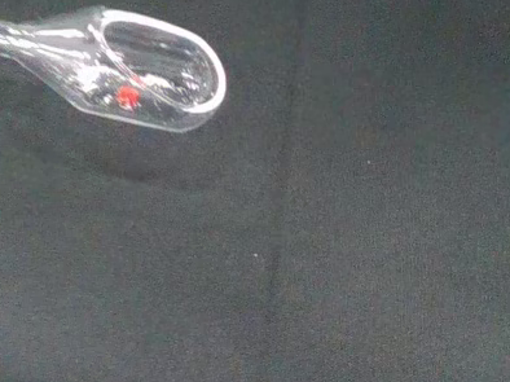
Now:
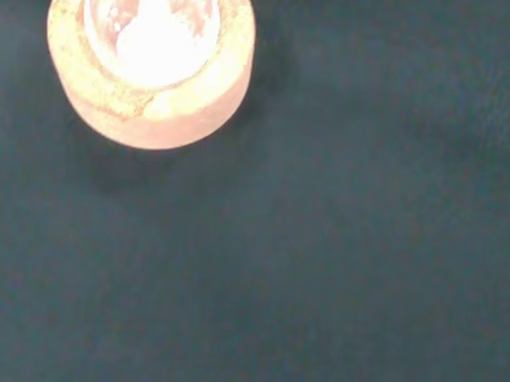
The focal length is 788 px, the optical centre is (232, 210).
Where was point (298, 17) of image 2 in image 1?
out of view
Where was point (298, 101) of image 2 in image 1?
out of view
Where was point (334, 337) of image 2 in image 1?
out of view
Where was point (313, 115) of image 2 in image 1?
out of view
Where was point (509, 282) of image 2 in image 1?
out of view
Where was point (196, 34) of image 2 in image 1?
out of view
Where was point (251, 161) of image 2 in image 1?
out of view
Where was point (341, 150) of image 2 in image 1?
out of view
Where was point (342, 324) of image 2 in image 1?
out of view
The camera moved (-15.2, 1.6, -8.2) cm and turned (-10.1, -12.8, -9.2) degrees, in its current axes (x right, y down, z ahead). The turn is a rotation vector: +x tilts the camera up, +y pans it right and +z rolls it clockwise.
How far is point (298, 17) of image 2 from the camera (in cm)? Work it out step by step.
In image 1: out of view, so can't triangulate
Estimated depth ≈ 33.9 cm
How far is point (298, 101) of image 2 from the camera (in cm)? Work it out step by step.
In image 1: out of view, so can't triangulate
Estimated depth ≈ 32.7 cm
